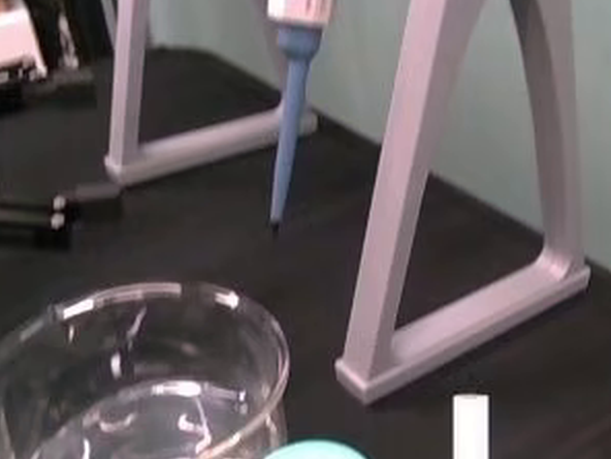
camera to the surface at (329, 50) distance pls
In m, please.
1.131
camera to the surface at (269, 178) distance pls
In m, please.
0.604
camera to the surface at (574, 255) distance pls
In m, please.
0.451
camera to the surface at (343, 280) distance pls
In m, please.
0.491
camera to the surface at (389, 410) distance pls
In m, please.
0.394
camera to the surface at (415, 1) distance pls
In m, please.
0.332
